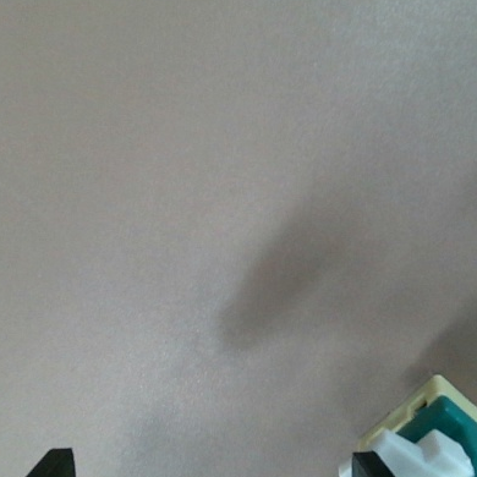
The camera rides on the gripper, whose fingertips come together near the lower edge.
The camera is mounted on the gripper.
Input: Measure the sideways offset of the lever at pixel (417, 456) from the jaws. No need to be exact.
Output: Estimate: 6 cm right.
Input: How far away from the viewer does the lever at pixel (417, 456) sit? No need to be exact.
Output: The camera is 14 cm from the lever at pixel (417, 456).
